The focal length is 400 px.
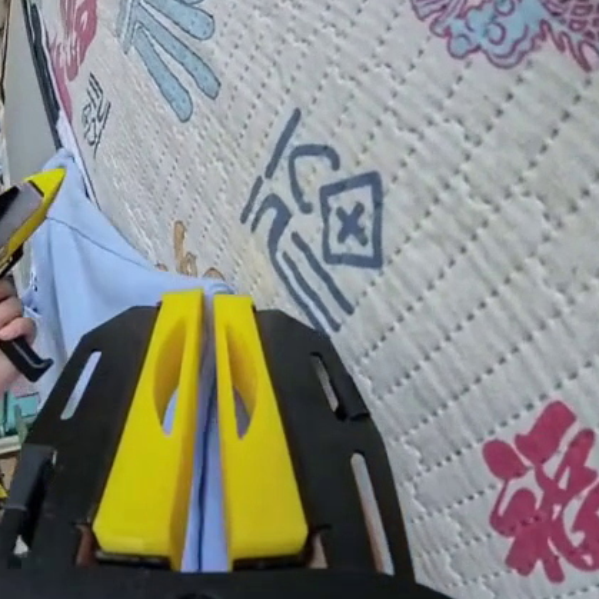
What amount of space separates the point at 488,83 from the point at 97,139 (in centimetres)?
35.2

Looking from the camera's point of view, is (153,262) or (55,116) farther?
(55,116)

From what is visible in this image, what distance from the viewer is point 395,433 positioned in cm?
15.7

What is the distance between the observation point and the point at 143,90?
0.264 metres

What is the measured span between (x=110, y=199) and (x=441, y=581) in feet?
1.184

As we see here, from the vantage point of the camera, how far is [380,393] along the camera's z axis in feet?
0.523

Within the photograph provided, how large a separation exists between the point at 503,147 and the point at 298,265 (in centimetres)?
9.9

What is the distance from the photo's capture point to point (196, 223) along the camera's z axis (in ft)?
0.776

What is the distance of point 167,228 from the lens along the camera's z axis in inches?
10.32

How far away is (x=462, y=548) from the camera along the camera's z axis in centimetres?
13.9

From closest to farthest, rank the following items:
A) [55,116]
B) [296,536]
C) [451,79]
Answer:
[296,536] → [451,79] → [55,116]

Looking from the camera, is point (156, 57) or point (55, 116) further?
point (55, 116)

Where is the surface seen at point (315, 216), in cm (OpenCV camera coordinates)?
(0.7, -3.5, 17.1)

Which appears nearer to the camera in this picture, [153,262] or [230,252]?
[230,252]

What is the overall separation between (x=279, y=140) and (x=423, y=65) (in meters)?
0.075

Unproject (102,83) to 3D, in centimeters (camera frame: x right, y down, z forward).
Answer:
(-18.0, -21.2, 32.3)

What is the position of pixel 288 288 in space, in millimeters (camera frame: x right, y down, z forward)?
(-5, -5, 188)

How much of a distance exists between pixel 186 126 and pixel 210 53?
4.8 centimetres

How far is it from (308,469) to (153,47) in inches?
11.73

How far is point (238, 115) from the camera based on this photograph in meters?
0.194

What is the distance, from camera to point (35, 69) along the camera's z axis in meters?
0.511

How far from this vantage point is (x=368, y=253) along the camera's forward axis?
15.4cm

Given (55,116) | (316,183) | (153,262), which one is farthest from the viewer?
(55,116)
